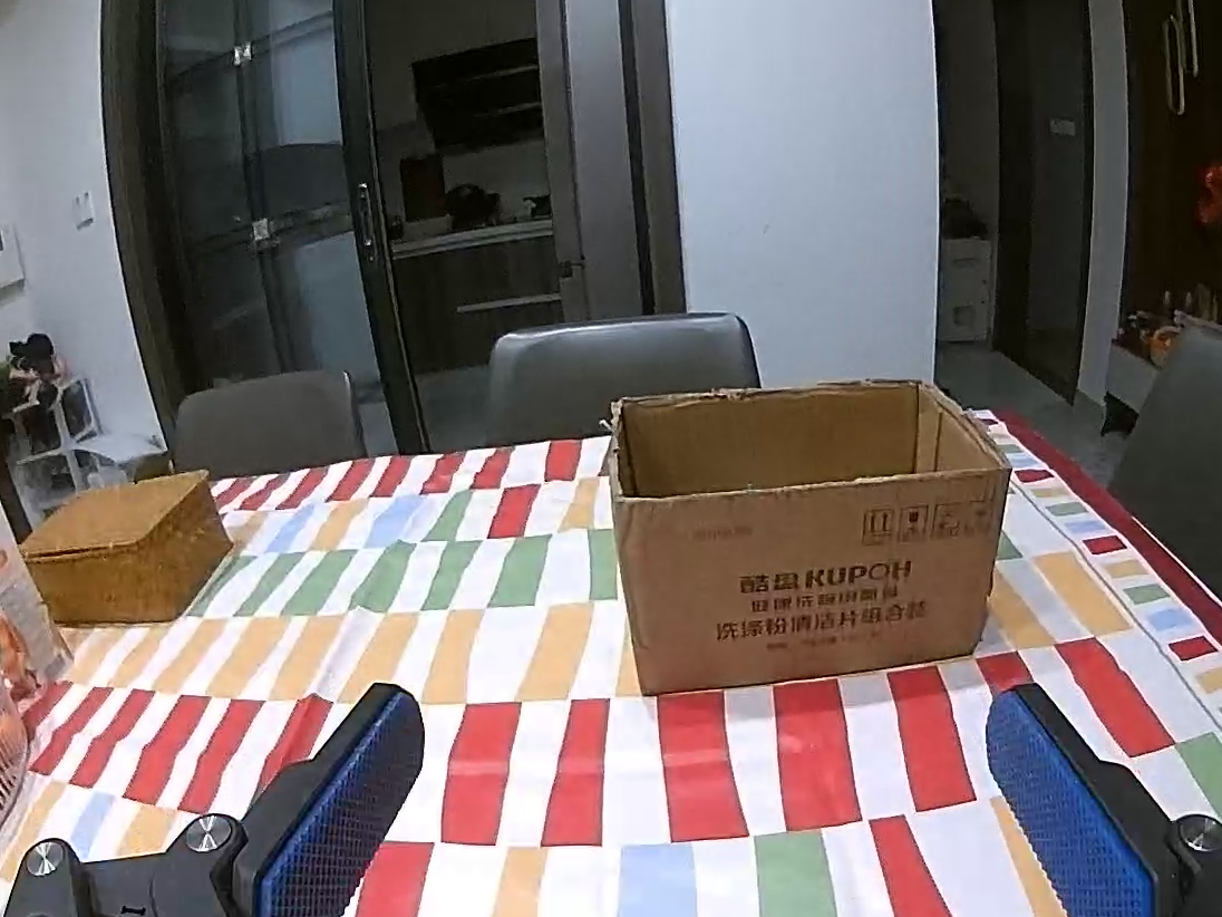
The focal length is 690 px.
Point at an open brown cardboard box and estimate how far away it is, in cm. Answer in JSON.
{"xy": [808, 534], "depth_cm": 38.4}
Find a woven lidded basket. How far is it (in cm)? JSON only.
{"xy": [128, 557], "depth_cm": 48.8}
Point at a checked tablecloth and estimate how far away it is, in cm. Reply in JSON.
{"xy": [669, 864], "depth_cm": 32.7}
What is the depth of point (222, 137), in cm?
133.0
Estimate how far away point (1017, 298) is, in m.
3.390
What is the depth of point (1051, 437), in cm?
250.0
